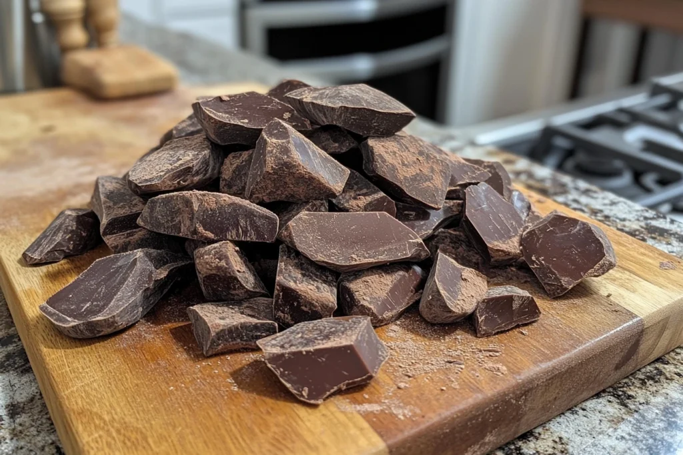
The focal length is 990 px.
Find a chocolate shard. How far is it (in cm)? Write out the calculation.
Position in the image: (113, 292)
Opposite edges: (52, 321), (187, 257)
Span in the image = √((187 − 52)² + (321 − 257)²) = 149 px
True span ≈ 7.0 cm
Depth = focal length × true span ÷ span in the image = 990 × 7.0 ÷ 149 = 46.5 cm
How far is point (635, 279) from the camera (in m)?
0.501
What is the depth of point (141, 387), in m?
0.426
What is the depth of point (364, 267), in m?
0.471
